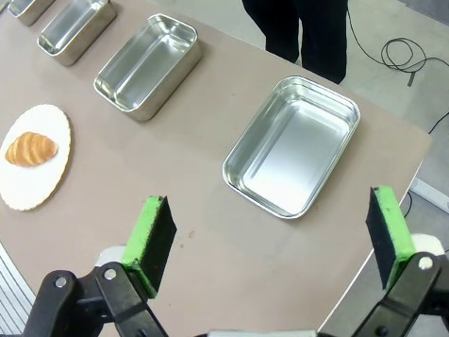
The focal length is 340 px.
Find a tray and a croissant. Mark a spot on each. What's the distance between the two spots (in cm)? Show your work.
Tray: at (285, 155), depth ≈ 49.4 cm
Croissant: at (31, 150), depth ≈ 53.8 cm
Gap across the image ≈ 46.4 cm
Depth gap = 53.8 − 49.4 = 4.4 cm
Straight-line distance = √(gap across the image² + depth gap²) = √(46.4² + 4.4²) = 46.6 cm
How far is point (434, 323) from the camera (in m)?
1.066
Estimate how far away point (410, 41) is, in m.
1.594
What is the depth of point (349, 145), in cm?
48.2
